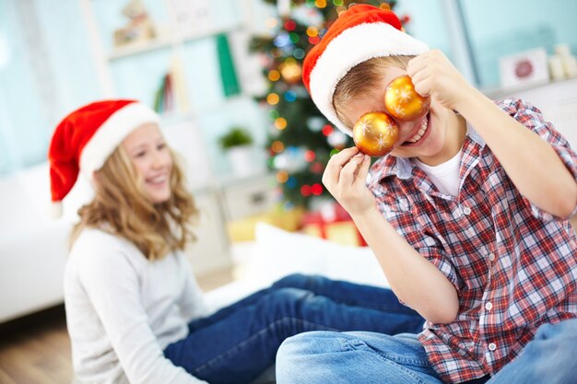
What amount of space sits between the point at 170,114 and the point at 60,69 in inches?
40.4

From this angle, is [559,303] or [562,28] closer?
[559,303]

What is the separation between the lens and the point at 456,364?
45.0 inches

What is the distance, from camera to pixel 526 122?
108 centimetres

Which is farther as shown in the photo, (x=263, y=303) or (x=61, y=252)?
(x=61, y=252)

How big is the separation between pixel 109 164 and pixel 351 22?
0.91 meters

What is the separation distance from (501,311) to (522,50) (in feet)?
7.97

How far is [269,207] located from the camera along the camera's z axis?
13.8 ft

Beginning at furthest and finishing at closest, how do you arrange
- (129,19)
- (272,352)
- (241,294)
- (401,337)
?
(129,19)
(241,294)
(272,352)
(401,337)

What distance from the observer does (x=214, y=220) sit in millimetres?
4121

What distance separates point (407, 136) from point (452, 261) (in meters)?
0.26

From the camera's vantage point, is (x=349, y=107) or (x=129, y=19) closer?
(x=349, y=107)

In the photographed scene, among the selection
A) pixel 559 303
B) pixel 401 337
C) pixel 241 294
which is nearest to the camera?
pixel 559 303

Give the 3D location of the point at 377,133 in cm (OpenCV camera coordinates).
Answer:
(16, -11, 109)

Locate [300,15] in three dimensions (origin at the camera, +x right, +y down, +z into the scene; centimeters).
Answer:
(9, -124, 424)

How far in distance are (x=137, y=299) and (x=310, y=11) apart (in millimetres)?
2107

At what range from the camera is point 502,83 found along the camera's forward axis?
2.79 metres

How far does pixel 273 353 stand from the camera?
1623 mm

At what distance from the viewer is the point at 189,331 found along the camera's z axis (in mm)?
1820

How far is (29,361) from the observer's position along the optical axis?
2.69m

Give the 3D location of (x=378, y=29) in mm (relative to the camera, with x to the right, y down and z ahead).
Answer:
(174, -315, 1166)

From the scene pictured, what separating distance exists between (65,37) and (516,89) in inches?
134

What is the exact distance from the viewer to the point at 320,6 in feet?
10.3
